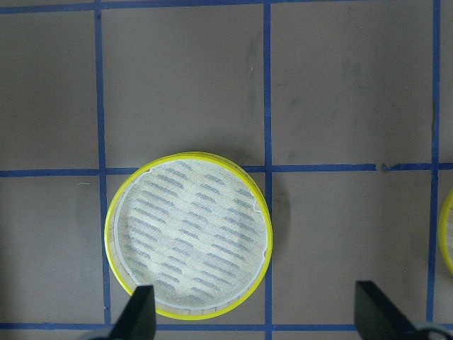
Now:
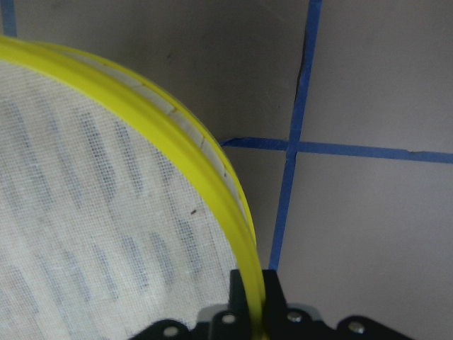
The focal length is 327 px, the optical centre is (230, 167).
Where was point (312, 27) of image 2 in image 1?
[436, 96]
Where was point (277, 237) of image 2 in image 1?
[432, 231]
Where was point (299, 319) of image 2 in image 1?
on the gripper
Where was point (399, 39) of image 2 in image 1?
out of view
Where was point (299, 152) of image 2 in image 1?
[439, 170]
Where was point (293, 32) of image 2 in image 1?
[425, 100]
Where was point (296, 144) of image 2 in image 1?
[436, 165]
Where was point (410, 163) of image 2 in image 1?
out of view
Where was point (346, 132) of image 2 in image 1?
out of view
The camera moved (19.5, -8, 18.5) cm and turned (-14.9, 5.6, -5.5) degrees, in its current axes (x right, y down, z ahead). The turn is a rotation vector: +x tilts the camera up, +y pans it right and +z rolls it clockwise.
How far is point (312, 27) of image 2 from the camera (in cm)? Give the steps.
In image 1: (436, 96)
Lens distortion: small
Without the rotation = (436, 96) rotated by (14.9, -5.6, 5.5) degrees = (419, 27)
Parallax in x = 419 - 312 = 107 px
Pixels from centre = 419 - 230 = 189 px
Depth = (focal length × move right - pixels from centre × move ahead) / parallax = (327 × 19.5 - 189 × 18.5) / 107 = (6376.5 - 3496.5) / 107 = 2880 / 107 = 26.9 cm
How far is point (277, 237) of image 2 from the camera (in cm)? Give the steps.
In image 1: (432, 231)
Lens distortion: small
Without the rotation = (432, 231) rotated by (14.9, -5.6, 5.5) degrees = (384, 160)
Parallax in x = 384 - 277 = 107 px
Pixels from centre = 384 - 230 = 154 px
Depth = (focal length × move right - pixels from centre × move ahead) / parallax = (327 × 19.5 - 154 × 18.5) / 107 = (6376.5 - 2849) / 107 = 3527.5 / 107 = 33.0 cm
